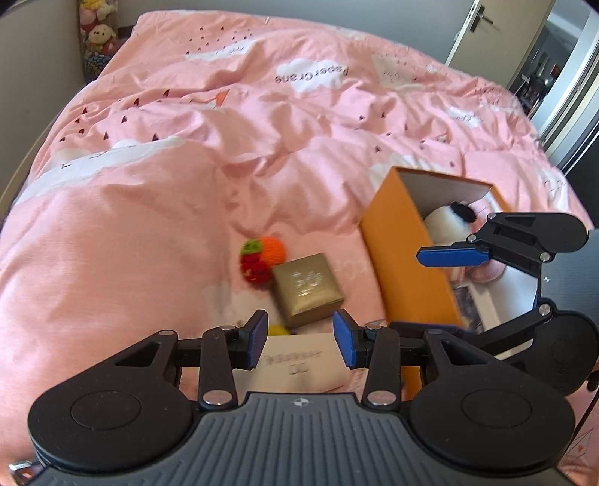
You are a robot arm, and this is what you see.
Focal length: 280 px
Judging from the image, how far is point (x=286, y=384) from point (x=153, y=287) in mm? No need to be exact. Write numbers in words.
one hundred twenty-five millimetres
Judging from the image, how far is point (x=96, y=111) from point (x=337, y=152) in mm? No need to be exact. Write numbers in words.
four hundred fourteen millimetres
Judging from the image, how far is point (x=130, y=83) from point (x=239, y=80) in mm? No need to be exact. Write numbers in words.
two hundred twenty-seven millimetres
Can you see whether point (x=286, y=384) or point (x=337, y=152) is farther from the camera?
point (x=337, y=152)
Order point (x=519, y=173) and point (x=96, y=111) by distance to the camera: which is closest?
point (x=96, y=111)
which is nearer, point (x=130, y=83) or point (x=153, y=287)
point (x=153, y=287)
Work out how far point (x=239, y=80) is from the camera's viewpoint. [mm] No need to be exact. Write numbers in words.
four hundred seventy-one millimetres
